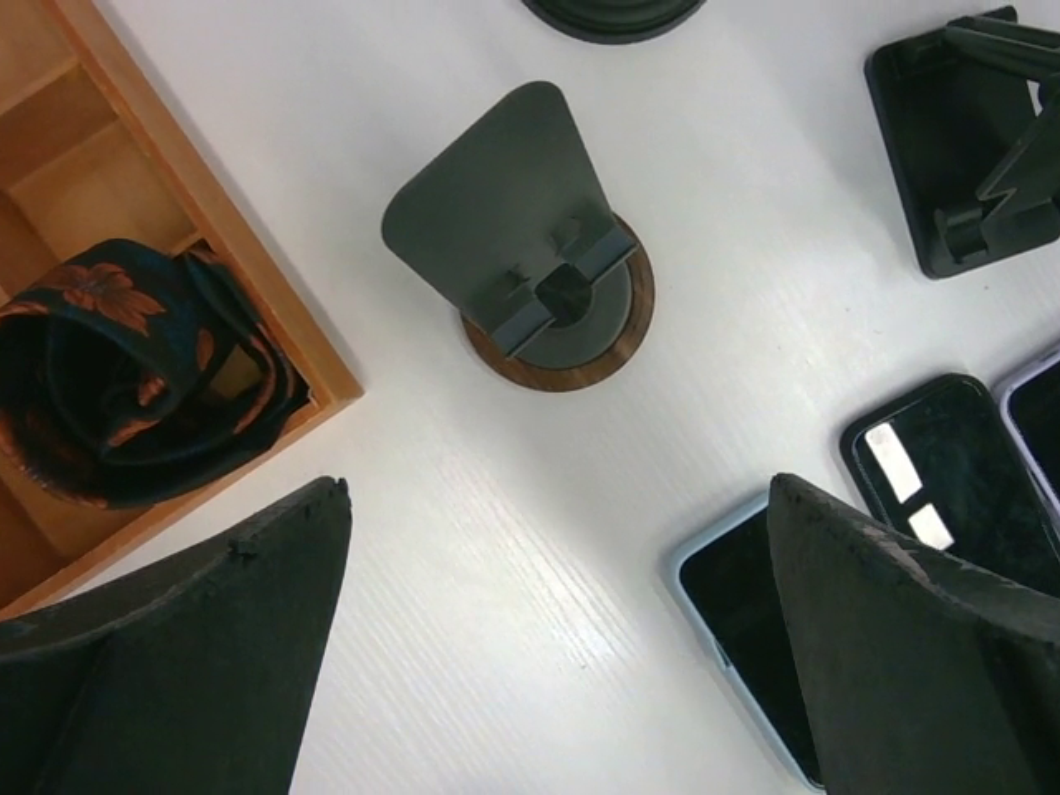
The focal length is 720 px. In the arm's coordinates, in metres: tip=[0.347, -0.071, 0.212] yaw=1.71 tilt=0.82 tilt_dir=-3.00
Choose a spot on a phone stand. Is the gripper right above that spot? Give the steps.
Phone stand: pixel (504, 227)
Spot straight below the gripper: (561, 413)
Offset right in the picture ~ -0.017 m
Offset up in the picture ~ 0.070 m
Picture right, in the arm's axes = (cos(yaw), sin(yaw)) = (cos(1.71), sin(1.71)) = (-0.139, 0.990)
Picture up, in the arm's axes = (-sin(yaw), cos(yaw)) = (-0.990, -0.139)
Move = offset right * picture right + offset up * picture up = -0.017 * (-0.139, 0.990) + 0.070 * (-0.990, -0.139) = (-0.067, -0.027) m
Goal = tip + move = (0.347, -0.071) + (-0.067, -0.027) = (0.280, -0.098) m
Distance to move = sqrt((-0.067)**2 + (-0.027)**2) = 0.072 m
Lined up (within 0.02 m)? 0.072 >= 0.02, so no
